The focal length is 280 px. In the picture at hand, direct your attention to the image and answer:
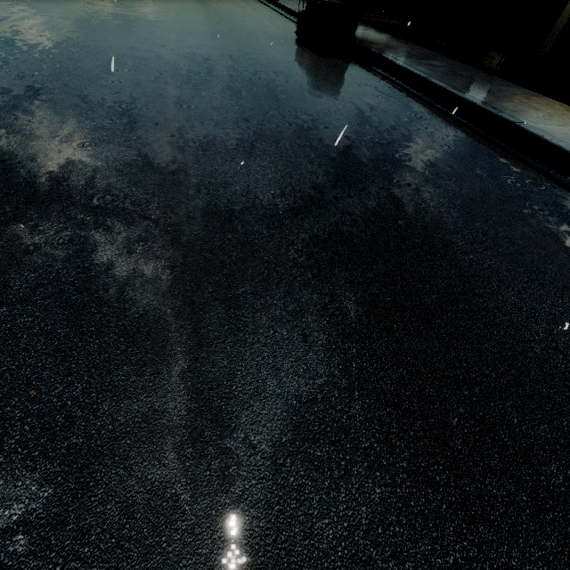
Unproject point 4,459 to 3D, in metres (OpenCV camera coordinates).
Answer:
(-1.31, 0.81, 1.33)

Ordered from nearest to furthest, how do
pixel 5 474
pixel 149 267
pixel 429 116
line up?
pixel 5 474 → pixel 149 267 → pixel 429 116

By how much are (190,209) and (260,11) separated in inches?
701

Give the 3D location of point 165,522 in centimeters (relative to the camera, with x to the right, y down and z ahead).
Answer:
(-52, 104, 124)

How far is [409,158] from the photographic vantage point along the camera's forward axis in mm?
4141

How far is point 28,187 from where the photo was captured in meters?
2.72

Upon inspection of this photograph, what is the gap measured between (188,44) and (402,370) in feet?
31.8

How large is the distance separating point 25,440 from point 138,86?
5.66 meters

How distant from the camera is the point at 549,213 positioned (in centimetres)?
350

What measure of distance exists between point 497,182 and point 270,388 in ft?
14.1

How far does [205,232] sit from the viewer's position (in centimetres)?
256

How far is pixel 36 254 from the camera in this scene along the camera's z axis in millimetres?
2180

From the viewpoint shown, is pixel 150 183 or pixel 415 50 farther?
pixel 415 50

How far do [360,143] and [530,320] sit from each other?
10.7ft

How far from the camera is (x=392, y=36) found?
442 inches

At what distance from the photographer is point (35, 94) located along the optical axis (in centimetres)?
423

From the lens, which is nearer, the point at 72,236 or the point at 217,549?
the point at 217,549

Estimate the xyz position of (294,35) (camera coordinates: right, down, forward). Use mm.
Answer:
(347, -9279, 10586)

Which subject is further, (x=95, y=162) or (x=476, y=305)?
(x=95, y=162)

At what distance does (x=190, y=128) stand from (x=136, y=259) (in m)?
2.68

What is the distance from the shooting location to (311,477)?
1.41 metres

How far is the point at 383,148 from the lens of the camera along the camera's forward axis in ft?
14.1

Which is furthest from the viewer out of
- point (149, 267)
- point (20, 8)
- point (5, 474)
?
point (20, 8)
